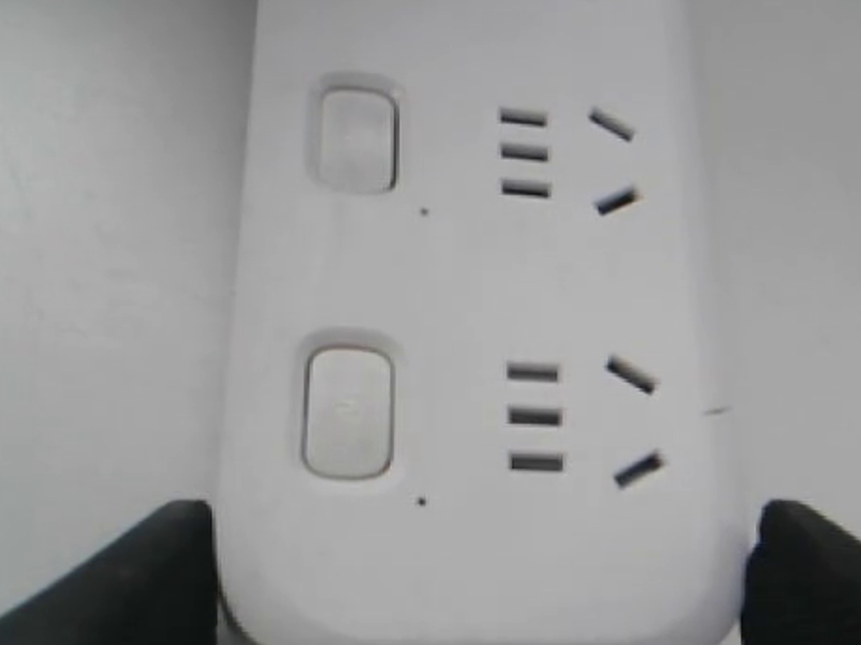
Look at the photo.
**What's the actual width across the switch at (347, 407), in millimeters?**
About 10 mm across.

**Let me know the length of the switch at (347, 407). Measure in millimeters.**
I'd put the switch at (347, 407) at 16 mm.

**Estimate how far the switch at (347, 407) lies from the power strip at (483, 552) in the physical scene. Measure in millimeters.**
About 23 mm.

